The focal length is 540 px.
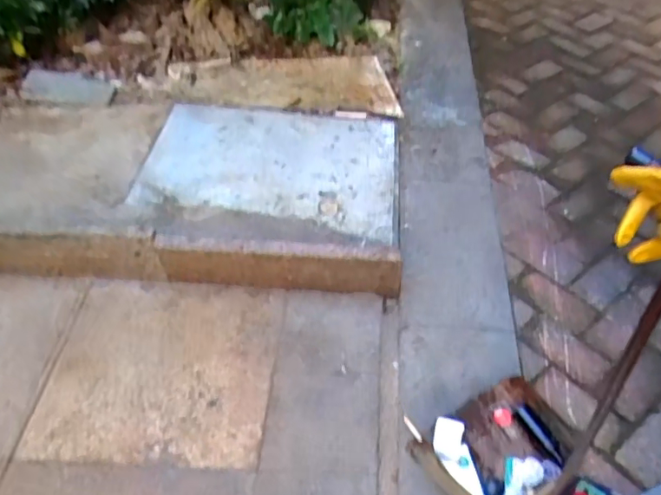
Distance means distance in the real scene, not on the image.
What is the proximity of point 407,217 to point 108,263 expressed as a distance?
825 mm

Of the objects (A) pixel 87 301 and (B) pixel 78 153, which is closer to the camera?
(A) pixel 87 301

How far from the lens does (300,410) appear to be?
1.20 meters

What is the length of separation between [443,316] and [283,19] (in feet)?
4.89

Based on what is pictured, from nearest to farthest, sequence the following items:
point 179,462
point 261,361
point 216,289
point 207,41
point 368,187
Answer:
point 179,462 < point 261,361 < point 216,289 < point 368,187 < point 207,41

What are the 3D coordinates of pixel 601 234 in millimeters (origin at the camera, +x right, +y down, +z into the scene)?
(800, -37, 1549)

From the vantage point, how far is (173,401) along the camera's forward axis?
1.23 metres

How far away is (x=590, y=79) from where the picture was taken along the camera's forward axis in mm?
2301

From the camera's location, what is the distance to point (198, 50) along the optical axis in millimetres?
2355

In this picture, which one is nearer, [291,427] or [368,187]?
[291,427]

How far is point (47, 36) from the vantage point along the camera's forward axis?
222.5 centimetres

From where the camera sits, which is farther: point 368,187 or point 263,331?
point 368,187

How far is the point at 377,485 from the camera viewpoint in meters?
1.07

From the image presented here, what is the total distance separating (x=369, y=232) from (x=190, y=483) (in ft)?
2.67

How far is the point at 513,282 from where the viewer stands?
4.796ft

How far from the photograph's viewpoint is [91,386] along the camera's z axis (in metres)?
1.27

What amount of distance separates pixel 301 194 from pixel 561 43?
5.274ft

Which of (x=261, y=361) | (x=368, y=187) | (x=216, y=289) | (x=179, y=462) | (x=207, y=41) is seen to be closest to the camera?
(x=179, y=462)

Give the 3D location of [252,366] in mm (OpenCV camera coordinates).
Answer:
(-179, 283, 1277)

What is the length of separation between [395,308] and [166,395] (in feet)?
1.91

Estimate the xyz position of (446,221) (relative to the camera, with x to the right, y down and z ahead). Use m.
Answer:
(0.354, -0.074, 1.643)

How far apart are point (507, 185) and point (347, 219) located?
570 mm

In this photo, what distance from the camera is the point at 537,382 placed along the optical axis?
1.23 metres
